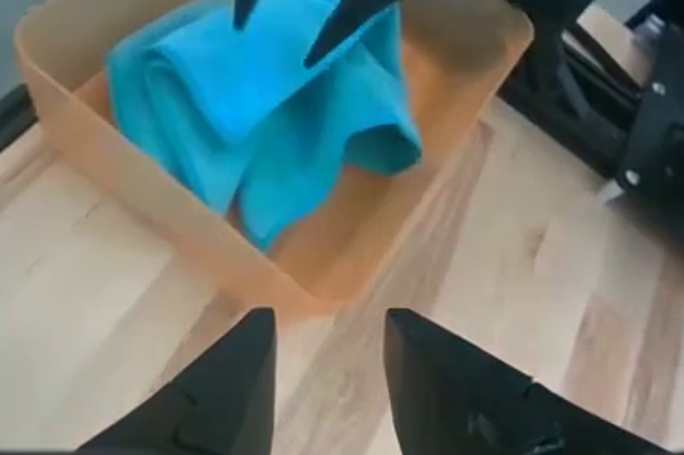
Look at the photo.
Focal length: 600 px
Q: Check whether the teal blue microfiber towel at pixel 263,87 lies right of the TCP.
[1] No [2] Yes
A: 1
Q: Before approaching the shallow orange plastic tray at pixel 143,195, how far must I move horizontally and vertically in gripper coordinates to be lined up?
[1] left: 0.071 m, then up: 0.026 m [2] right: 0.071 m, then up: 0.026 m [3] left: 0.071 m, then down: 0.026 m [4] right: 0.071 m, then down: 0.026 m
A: 3
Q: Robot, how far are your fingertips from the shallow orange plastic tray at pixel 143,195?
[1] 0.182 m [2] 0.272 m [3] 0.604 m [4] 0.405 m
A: 1
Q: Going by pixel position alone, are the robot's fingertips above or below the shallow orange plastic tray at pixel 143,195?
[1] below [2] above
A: 1
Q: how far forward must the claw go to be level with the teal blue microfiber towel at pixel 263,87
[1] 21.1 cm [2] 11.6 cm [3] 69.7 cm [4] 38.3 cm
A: 1
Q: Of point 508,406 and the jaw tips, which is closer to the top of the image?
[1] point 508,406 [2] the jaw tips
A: 2
